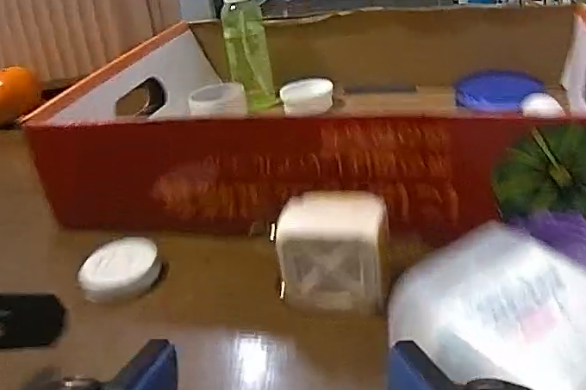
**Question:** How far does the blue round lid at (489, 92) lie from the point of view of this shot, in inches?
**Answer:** 17.1 in

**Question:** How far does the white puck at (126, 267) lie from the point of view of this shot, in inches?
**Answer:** 12.2 in

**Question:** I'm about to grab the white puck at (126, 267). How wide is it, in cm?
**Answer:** 4.2 cm

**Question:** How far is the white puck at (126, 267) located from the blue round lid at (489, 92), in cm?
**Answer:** 27.9 cm

